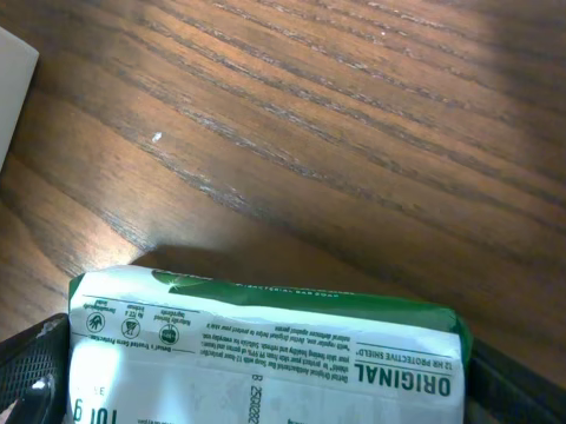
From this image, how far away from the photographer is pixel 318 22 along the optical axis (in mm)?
107

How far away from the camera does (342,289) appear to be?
104 millimetres

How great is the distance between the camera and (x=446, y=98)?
10.4cm

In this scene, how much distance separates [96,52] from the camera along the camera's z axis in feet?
0.372

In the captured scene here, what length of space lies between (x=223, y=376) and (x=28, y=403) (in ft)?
0.138

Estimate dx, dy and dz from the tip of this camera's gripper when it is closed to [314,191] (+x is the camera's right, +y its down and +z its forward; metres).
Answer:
(0.017, -0.040, 0.011)

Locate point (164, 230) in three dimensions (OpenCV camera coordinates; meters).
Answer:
(-0.035, 0.005, 0.109)

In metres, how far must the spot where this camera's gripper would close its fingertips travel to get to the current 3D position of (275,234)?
0.031

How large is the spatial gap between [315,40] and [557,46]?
0.060m

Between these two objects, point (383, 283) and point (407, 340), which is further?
point (383, 283)

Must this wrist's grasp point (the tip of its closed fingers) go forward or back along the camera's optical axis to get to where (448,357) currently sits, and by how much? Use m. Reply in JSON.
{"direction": "back", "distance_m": 0.018}

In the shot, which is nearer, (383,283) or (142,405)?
(142,405)

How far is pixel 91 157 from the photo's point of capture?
0.368ft

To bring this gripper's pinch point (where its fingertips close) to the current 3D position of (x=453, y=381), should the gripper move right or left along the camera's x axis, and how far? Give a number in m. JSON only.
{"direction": "right", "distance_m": 0.042}

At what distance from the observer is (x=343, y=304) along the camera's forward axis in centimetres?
8.2

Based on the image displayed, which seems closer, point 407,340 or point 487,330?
point 407,340

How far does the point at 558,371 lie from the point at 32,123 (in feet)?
0.531

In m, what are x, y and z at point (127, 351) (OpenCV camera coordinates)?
(-0.034, 0.030, 0.080)

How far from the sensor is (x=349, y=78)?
106 millimetres

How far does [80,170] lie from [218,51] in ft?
0.181

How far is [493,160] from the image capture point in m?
0.102

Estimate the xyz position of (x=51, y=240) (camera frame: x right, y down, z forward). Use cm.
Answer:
(-7.2, 0.9, 11.3)

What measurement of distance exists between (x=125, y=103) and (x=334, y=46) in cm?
6.3

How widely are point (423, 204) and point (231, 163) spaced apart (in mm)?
53

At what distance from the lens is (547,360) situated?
0.099m
